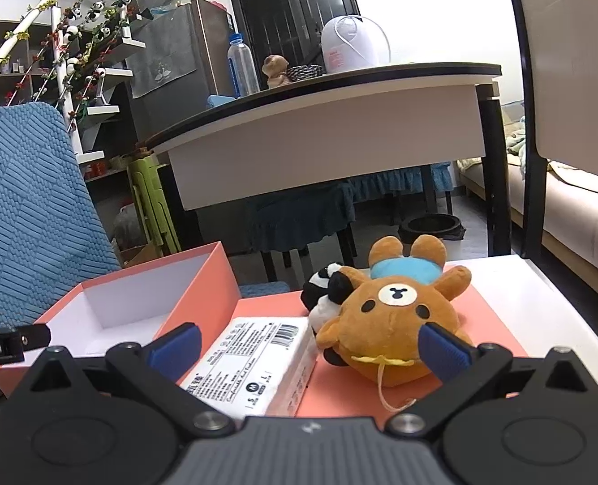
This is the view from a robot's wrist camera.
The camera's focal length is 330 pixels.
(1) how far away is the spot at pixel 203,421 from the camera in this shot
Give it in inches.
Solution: 2.2 inches
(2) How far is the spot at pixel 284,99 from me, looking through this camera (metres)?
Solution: 0.514 metres
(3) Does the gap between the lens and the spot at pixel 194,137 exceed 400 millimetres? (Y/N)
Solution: Y
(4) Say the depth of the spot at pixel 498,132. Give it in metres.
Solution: 0.561 metres
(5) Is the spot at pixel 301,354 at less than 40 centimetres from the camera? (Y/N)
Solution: Y
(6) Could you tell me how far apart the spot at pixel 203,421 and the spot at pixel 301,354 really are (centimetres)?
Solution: 23.7 centimetres
